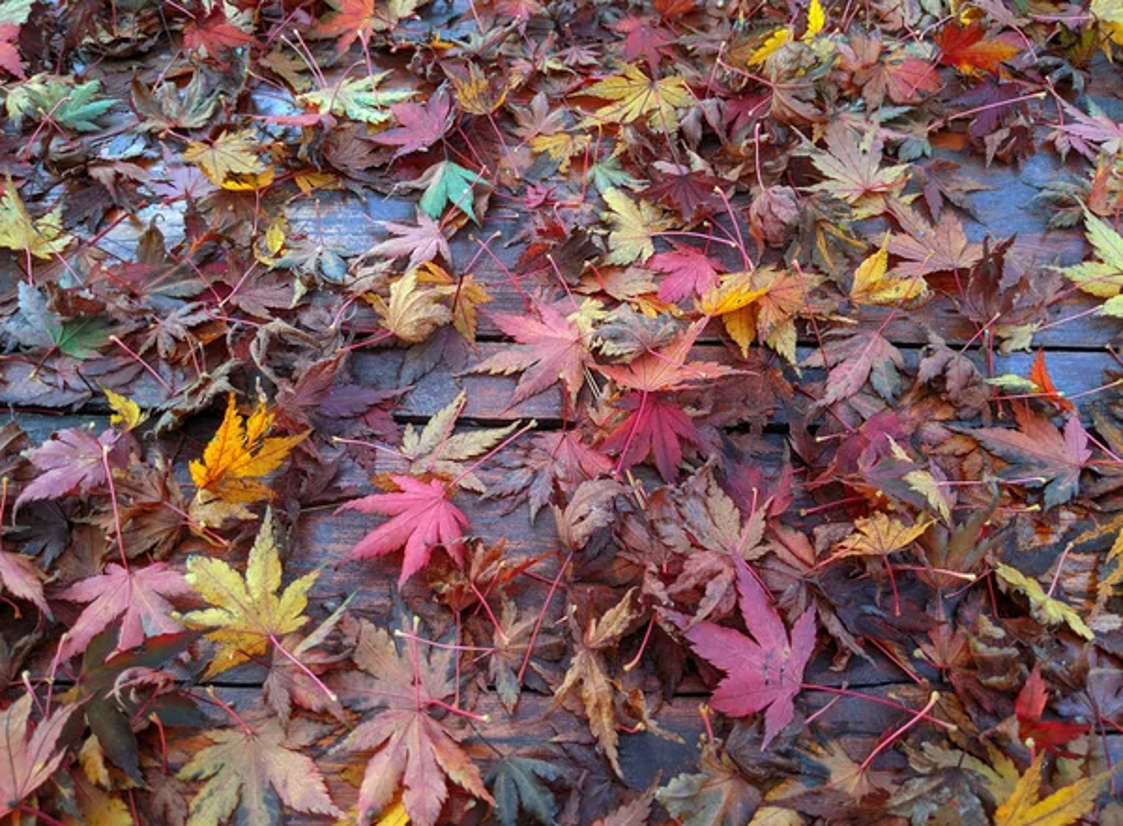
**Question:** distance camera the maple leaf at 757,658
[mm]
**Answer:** 453 mm

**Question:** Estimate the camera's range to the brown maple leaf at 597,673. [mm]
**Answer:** 455 mm

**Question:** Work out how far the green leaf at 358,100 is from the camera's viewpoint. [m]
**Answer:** 0.654 m

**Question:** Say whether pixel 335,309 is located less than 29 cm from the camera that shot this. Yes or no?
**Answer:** no

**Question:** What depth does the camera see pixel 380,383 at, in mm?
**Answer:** 558 mm

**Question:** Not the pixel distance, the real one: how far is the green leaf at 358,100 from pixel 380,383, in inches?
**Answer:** 7.8 in

